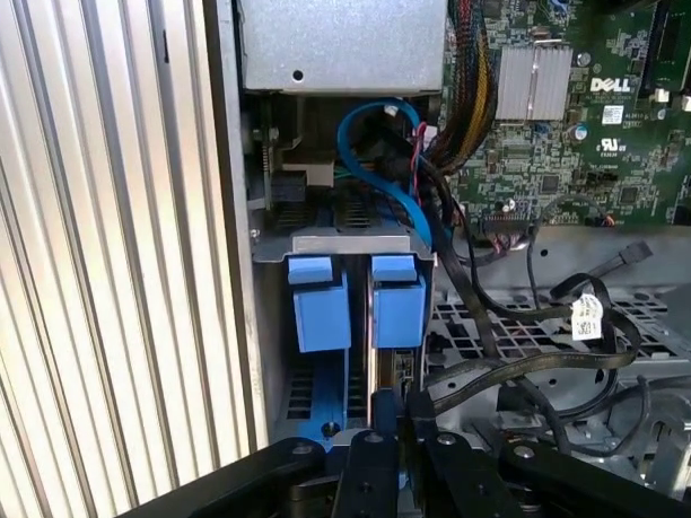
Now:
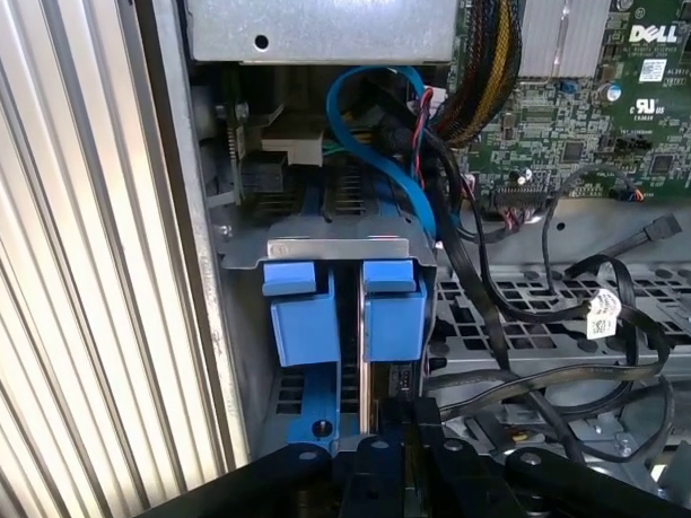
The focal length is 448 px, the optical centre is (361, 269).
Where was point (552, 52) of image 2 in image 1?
[526, 99]
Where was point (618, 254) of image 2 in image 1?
[597, 277]
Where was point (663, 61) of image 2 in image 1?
[620, 107]
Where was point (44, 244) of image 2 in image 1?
[70, 271]
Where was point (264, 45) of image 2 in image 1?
[300, 78]
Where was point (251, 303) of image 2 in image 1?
[269, 304]
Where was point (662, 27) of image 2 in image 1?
[616, 79]
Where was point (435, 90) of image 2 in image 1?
[428, 127]
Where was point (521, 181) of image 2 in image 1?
[505, 209]
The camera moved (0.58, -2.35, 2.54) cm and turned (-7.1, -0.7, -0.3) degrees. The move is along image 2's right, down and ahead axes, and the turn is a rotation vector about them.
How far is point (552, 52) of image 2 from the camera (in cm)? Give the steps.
In image 1: (526, 99)
Lens distortion: small
With the camera's turn undone = (526, 99) rotated by (7.1, 0.7, 0.3) degrees = (543, 32)
Shift in y = 32 - 52 = -20 px
Pixels from centre = 32 - 269 = -237 px
Depth = (focal length · move down - pixels from centre · move ahead) / shift = (448 · (-2.35) - (-237) · 2.54) / (-20) = (-1052.8 - (-601.98)) / (-20) = -450.82 / (-20) = 22.5 cm
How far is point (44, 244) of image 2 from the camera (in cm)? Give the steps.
In image 1: (70, 271)
Lens distortion: small
With the camera's turn undone = (70, 271) rotated by (7.1, 0.7, 0.3) degrees = (76, 214)
Shift in x = 76 - 44 = 32 px
Pixels from centre = 76 - 361 = -285 px
Depth = (focal length · move right - pixels from centre · move ahead) / shift = (448 · 0.58 - (-285) · 2.54) / 32 = (259.84 - (-723.9)) / 32 = 983.74 / 32 = 30.7 cm
